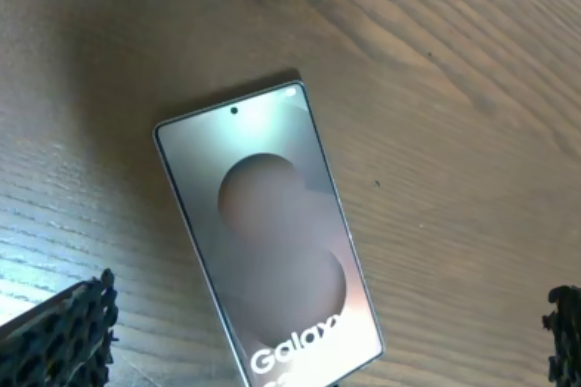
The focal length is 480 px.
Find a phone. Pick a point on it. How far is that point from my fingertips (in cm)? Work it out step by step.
Where the fingertips would meet: at (339, 313), depth ≈ 9.5 cm
Phone: at (240, 149), depth ≈ 23.3 cm
Forward = object depth - fingertip depth = 23.3 - 9.5 = 13.8 cm
Right of the fingertips ≈ -4.9 cm
Down from the fingertips ≈ -3.1 cm
Total distance = √(forward² + right² + down²) = √(13.8² + (-4.9)² + (-3.1)²) = 15.0 cm
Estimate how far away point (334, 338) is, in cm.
26.0
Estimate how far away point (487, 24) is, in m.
0.32
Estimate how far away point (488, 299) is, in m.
0.32
